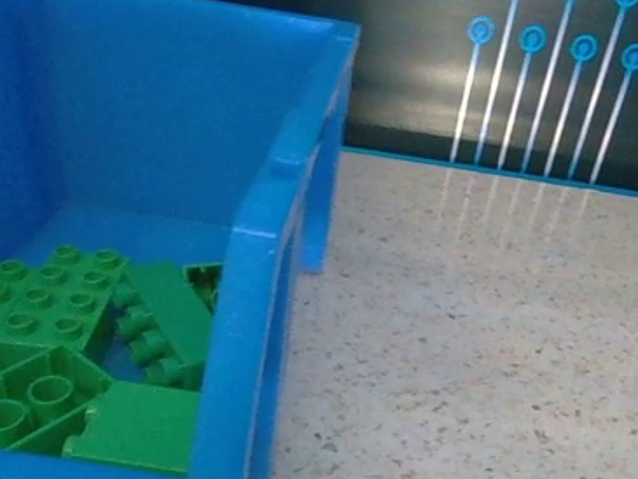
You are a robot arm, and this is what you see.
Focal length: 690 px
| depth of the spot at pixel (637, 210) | 45.9 cm. |
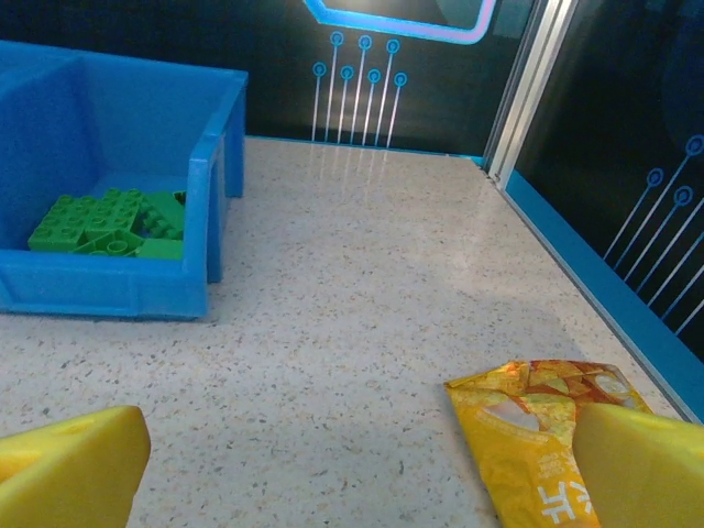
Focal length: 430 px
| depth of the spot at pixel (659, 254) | 39.4 cm. |
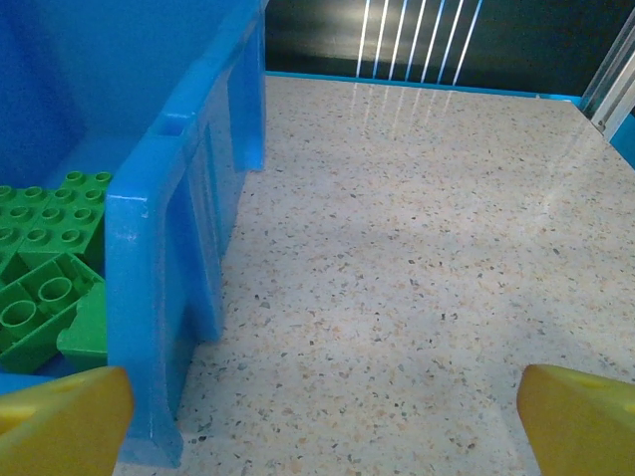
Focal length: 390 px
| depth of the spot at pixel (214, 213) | 18.1 cm. |
